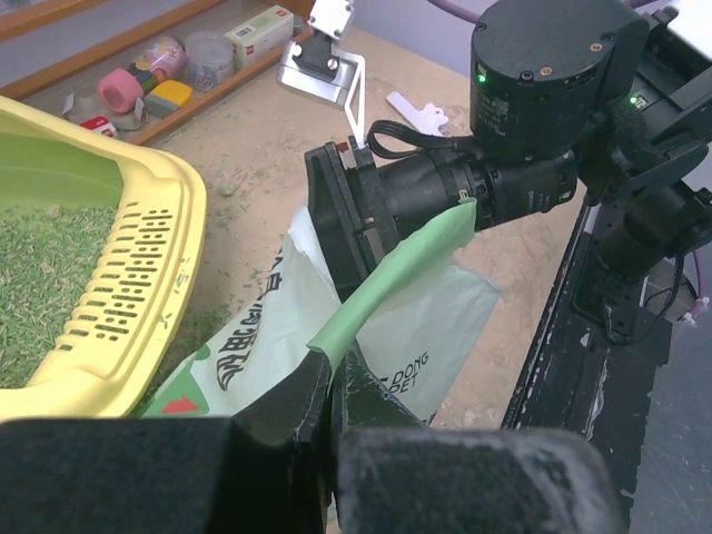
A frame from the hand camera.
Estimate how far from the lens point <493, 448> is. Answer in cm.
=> ~3.2 cm
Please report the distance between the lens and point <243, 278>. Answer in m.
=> ~0.443 m
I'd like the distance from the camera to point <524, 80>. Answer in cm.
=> ~17.0 cm
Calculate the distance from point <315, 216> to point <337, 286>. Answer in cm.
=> ~4.2 cm
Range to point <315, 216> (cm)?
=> ~23.7 cm
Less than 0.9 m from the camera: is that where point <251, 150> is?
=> yes
